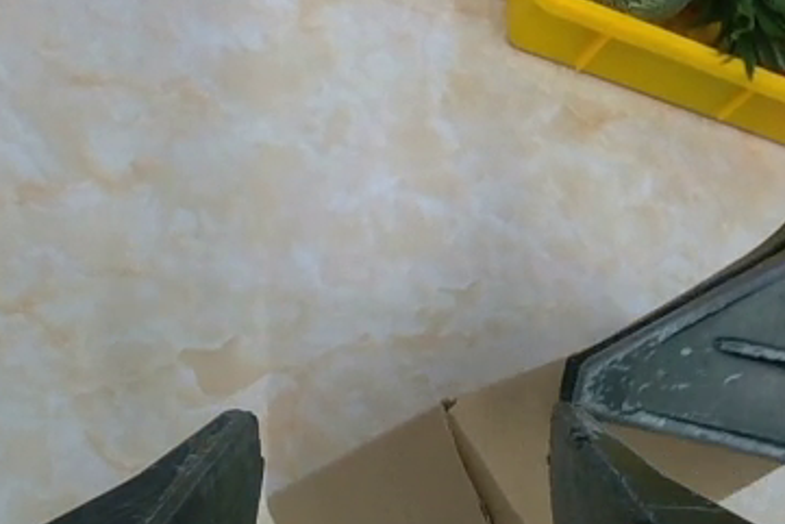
Find the left/right offset of the box at column 425, row 522 relative to the tips of the gripper. [inches] Tell me briefly. Answer: 0.3 inches right, roughly.
the depth at the box at column 425, row 522 in inches? Tell me briefly. Answer: That's 10.7 inches.
